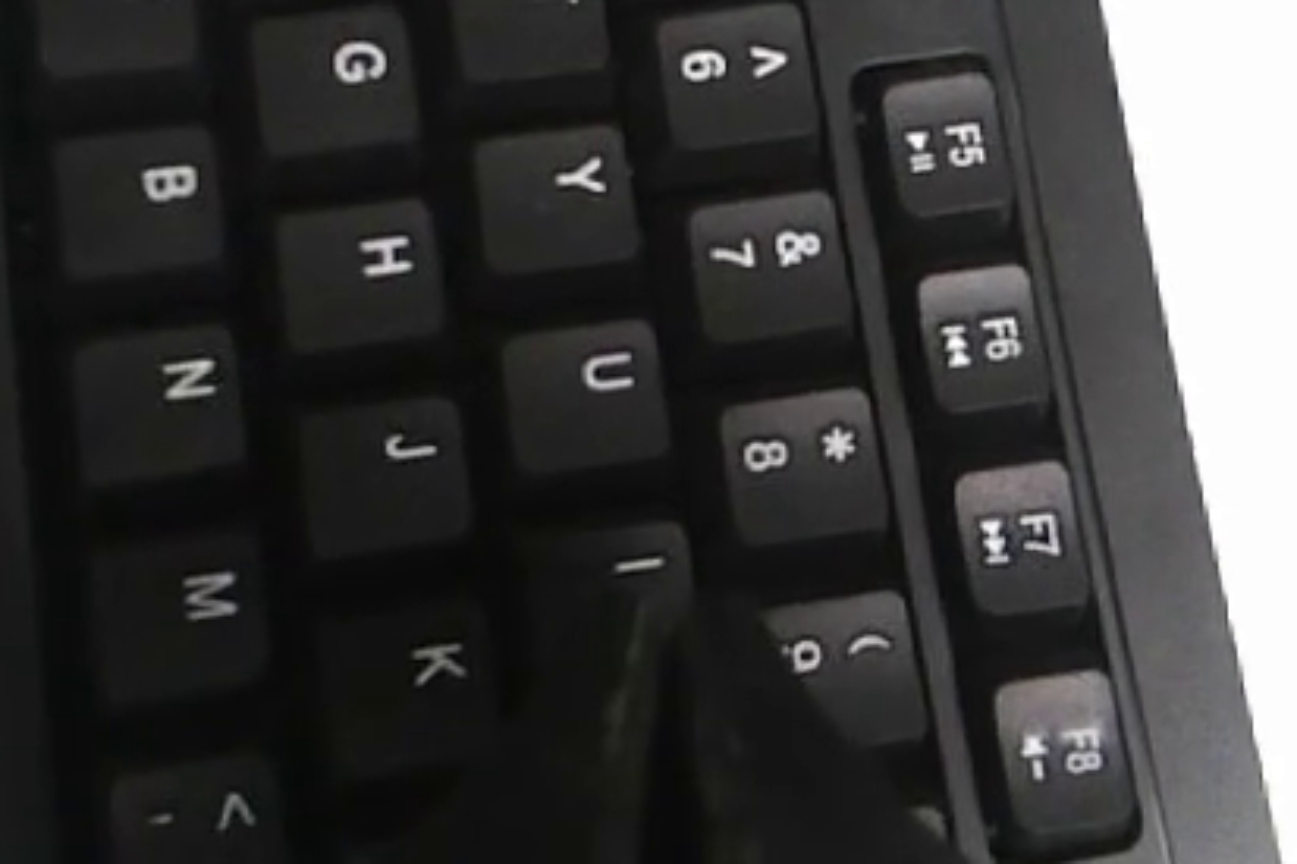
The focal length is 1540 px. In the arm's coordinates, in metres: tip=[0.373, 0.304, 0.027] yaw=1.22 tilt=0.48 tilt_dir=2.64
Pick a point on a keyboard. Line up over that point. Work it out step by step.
Keyboard: pixel (353, 164)
Spot straight below the gripper: (645, 759)
Gap right in the picture ≈ -0.028 m
Gap up in the picture ≈ 0.054 m
Picture right, in the arm's axes = (cos(yaw), sin(yaw)) = (cos(1.22), sin(1.22)) = (0.344, 0.939)
Picture up, in the arm's axes = (-sin(yaw), cos(yaw)) = (-0.939, 0.344)
Move = gap right × picture right + gap up × picture up = -0.028 × (0.344, 0.939) + 0.054 × (-0.939, 0.344) = (-0.060, -0.008) m
Goal = tip + move = (0.373, 0.304) + (-0.060, -0.008) = (0.313, 0.296) m
Distance to move = √((-0.060)² + (-0.008)²) = 0.061 m
Already lined up (within 0.02 m)? 0.061 ≥ 0.02, so no
